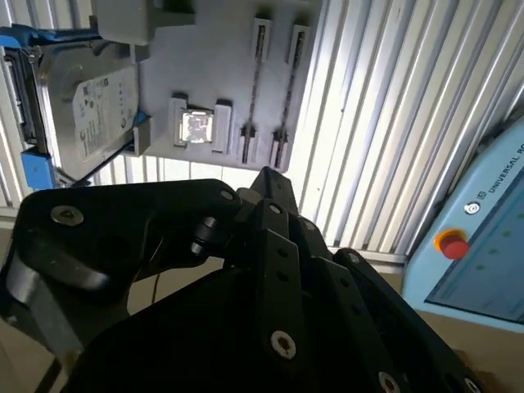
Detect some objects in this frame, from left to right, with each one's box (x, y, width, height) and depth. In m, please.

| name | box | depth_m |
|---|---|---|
| blue plastic holder | [0, 24, 101, 25] | 0.175 |
| blue plastic holder | [21, 147, 35, 44] | 0.218 |
| silver hard drive | [27, 39, 112, 142] | 0.241 |
| silver CPU chip | [181, 110, 33, 33] | 0.347 |

